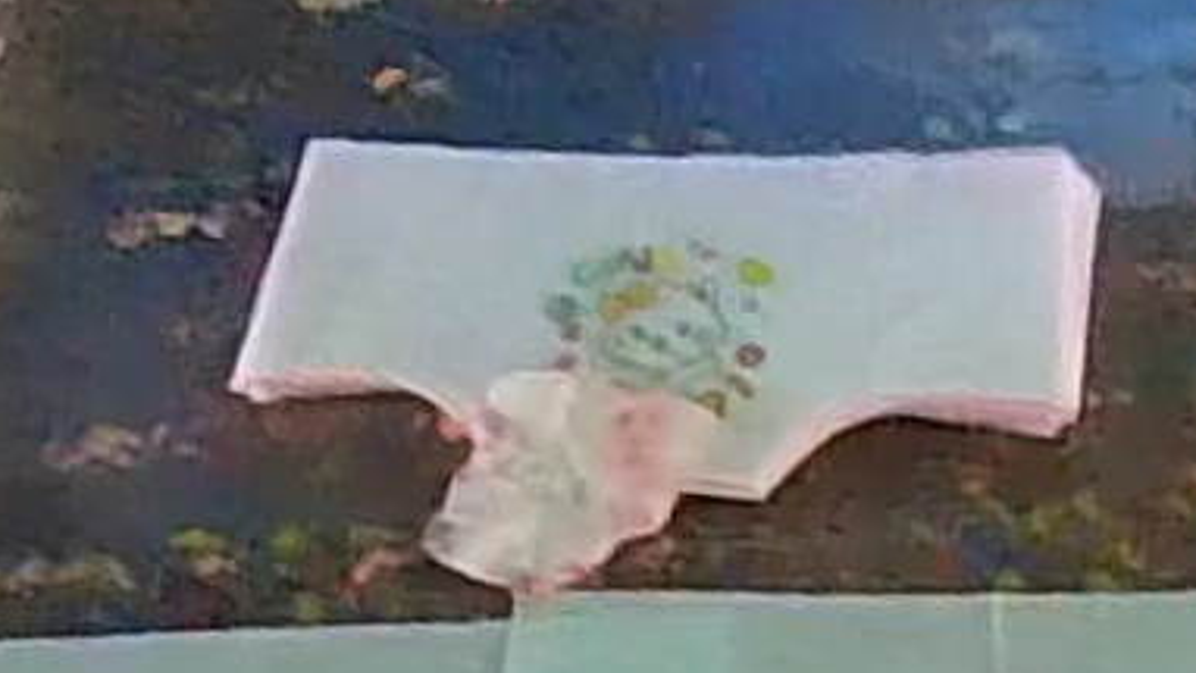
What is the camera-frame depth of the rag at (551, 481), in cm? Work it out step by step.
Edge pixels: (602, 376), (514, 596)
True span across the view ≈ 7.7 cm
Apparent span = √((602 - 514)² + (596 - 376)²) = 237 px
Focal length ≈ 2040 px
Distance from the camera = focal length × true span / apparent span = 2040 × 7.7 / 237 = 66.3 cm
